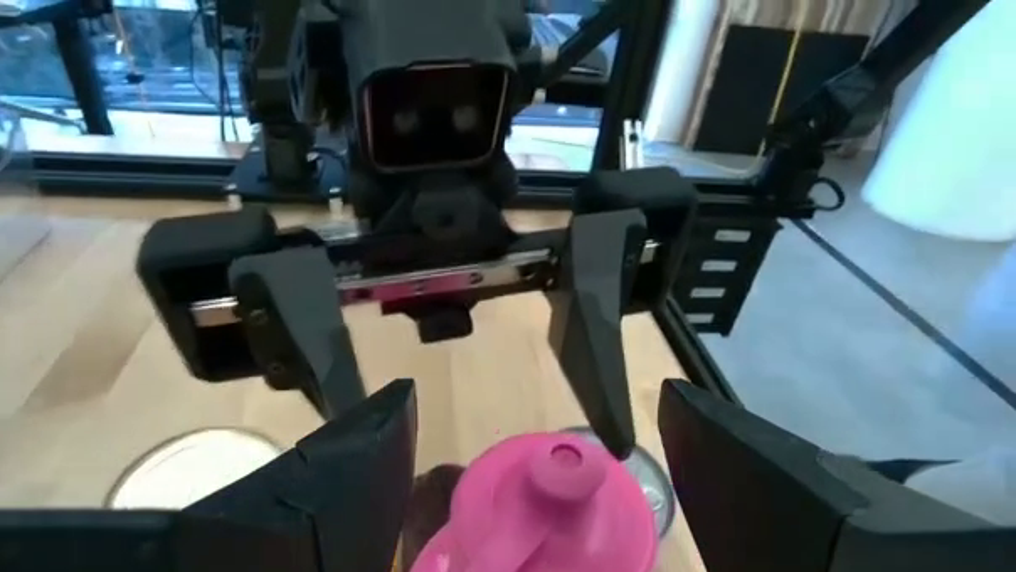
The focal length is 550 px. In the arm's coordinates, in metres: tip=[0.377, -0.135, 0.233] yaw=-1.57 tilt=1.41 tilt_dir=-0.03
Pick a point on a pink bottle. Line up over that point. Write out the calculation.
Pink bottle: at (547, 539)
Spot straight below the gripper: (515, 470)
Offset right in the picture ≈ 0.009 m
Offset up in the picture ≈ -0.008 m
Picture right, in the arm's axes = (cos(yaw), sin(yaw)) = (cos(-1.57), sin(-1.57)) = (0.001, -1.000)
Picture up, in the arm's axes = (-sin(yaw), cos(yaw)) = (1.000, 0.001)
Move = offset right · picture right + offset up · picture up = 0.009 · (0.001, -1.000) + (-0.008) · (1.000, 0.001) = (-0.008, -0.009) m
New position = tip + move = (0.377, -0.135) + (-0.008, -0.009) = (0.369, -0.144) m
Length of the move = √((-0.008)² + (-0.009)²) = 0.012 m
Already lined up (within 0.02 m)? 0.012 < 0.02, so yes
